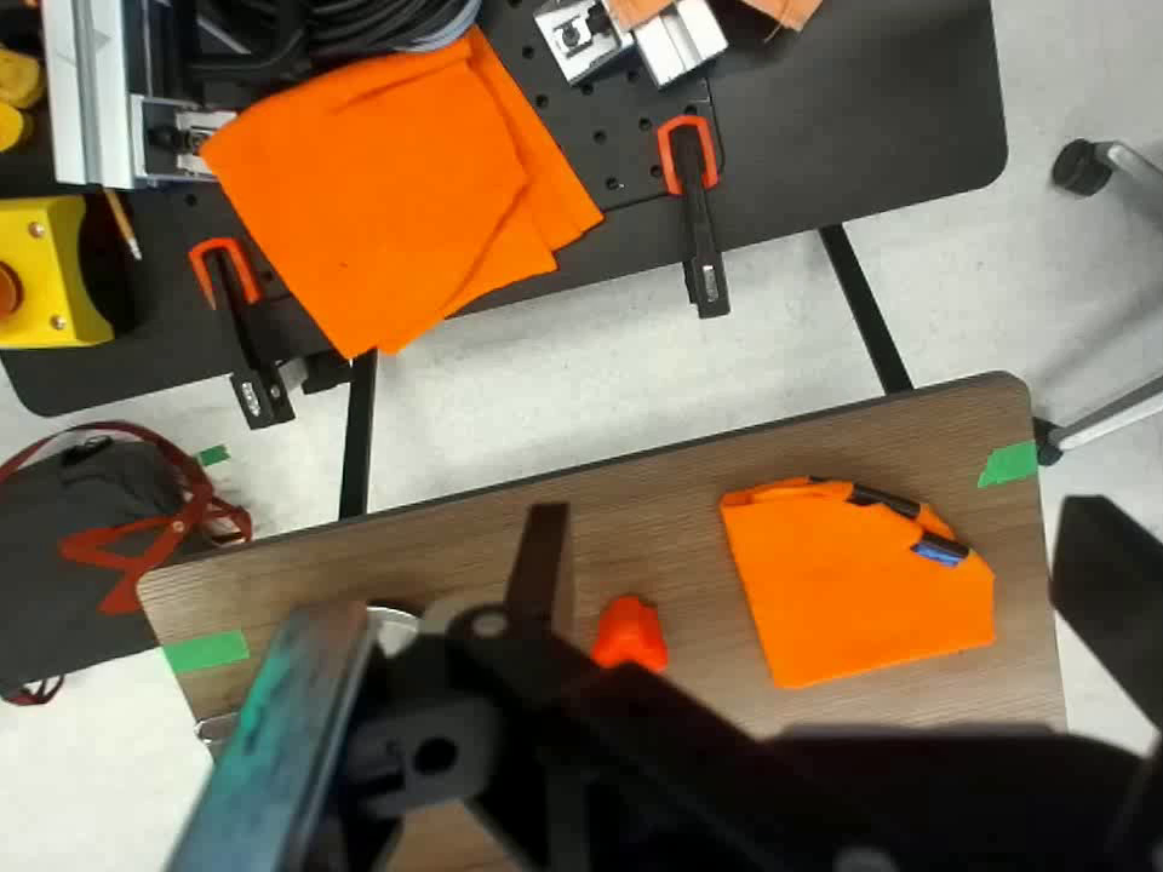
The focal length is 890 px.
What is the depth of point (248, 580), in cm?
62.3
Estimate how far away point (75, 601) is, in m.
1.24
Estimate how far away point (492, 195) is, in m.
0.54
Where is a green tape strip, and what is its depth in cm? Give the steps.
Position in the image: (218, 649)
Endpoints: (167, 661), (246, 643)
Size in pixels = √((246 − 167)² + (661 − 643)²) = 81 px
True size ≈ 5.9 cm
Depth = focal length × true size ÷ size in pixels = 890 × 5.9 ÷ 81 = 64.8 cm
